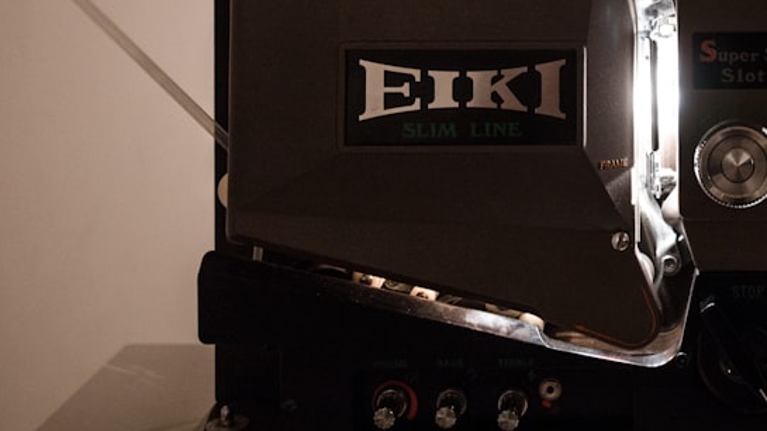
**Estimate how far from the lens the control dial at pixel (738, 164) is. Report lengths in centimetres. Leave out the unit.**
116.3

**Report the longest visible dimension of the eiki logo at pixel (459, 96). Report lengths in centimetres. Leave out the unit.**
10.5

